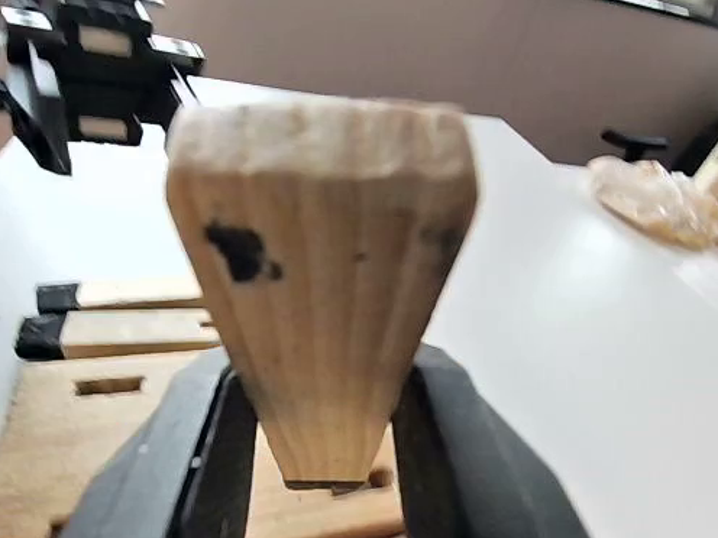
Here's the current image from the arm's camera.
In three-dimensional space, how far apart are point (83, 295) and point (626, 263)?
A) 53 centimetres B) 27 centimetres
A)
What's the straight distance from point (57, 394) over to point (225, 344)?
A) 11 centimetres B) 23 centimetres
B)
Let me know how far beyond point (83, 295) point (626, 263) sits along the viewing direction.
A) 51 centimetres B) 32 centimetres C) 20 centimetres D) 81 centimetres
C)
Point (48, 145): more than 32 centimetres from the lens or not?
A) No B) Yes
A)
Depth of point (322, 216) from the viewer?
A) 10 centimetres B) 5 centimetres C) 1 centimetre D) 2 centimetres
B)
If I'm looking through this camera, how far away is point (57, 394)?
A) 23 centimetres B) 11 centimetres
A)
